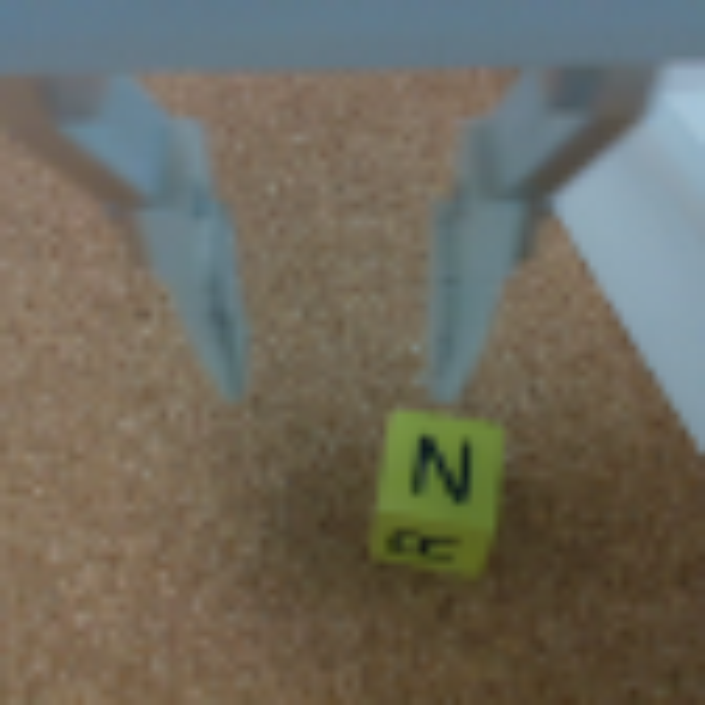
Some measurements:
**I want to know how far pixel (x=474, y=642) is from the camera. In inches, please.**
10.2 in

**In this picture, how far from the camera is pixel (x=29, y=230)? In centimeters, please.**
34.8 cm

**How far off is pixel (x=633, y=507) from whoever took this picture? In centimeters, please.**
28.6 cm

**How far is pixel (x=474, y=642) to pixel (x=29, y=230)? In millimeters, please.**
228 mm

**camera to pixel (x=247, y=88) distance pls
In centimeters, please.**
40.3 cm

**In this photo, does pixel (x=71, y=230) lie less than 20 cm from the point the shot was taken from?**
no

